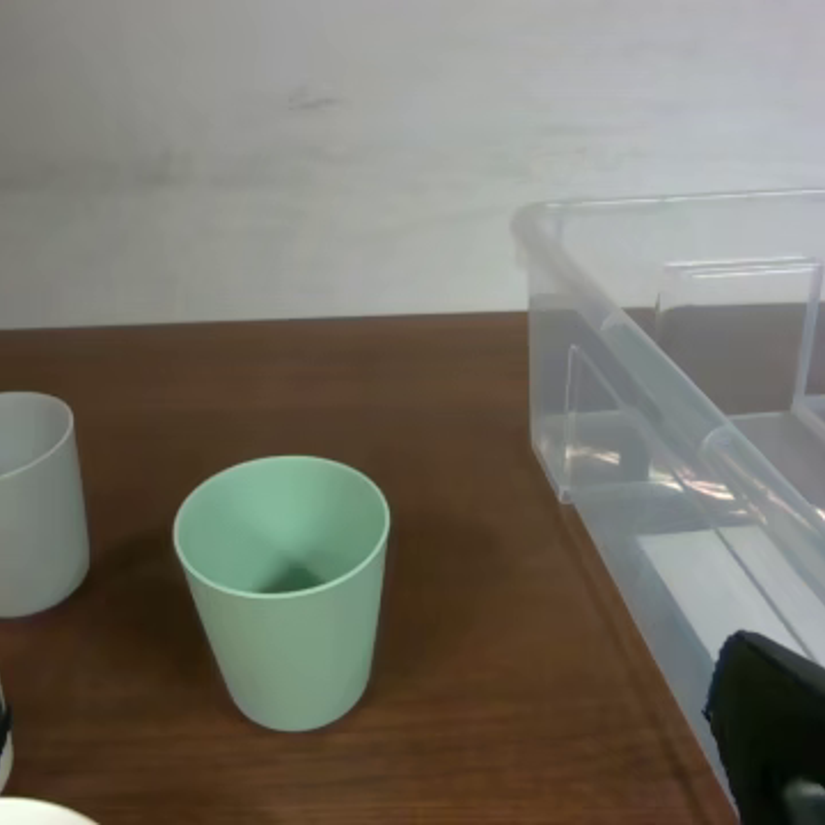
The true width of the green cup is 6.2 centimeters.
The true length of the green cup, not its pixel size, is 10.3 centimeters.
